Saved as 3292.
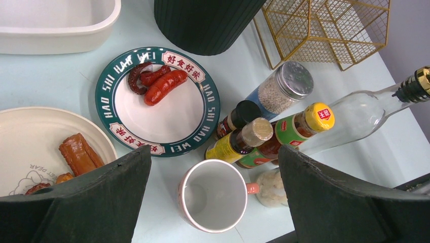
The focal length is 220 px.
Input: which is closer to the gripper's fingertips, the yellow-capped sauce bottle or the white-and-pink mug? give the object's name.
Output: yellow-capped sauce bottle
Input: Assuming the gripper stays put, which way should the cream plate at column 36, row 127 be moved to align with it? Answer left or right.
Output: right
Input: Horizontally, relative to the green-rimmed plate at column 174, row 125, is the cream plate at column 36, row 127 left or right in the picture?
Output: left
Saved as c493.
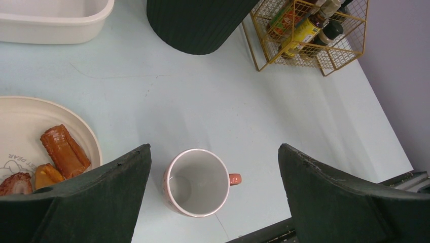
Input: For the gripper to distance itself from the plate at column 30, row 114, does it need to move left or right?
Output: right
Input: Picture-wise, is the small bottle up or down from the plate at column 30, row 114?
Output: up
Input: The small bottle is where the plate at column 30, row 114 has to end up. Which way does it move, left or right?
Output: right
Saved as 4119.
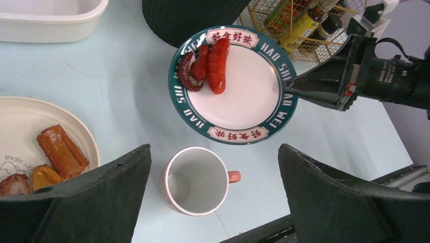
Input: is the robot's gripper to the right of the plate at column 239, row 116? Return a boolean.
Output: false
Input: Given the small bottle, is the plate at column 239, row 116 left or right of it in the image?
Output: left
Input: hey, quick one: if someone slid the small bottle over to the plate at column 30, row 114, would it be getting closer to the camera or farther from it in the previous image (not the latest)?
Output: closer
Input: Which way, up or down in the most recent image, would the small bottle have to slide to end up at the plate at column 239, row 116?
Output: down
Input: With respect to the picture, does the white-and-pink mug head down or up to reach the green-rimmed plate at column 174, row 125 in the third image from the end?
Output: up
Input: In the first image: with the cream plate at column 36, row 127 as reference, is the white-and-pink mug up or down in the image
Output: down
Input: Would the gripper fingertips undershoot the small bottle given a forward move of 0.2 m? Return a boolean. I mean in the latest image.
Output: true
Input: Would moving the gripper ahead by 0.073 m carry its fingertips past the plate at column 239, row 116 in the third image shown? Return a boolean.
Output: false
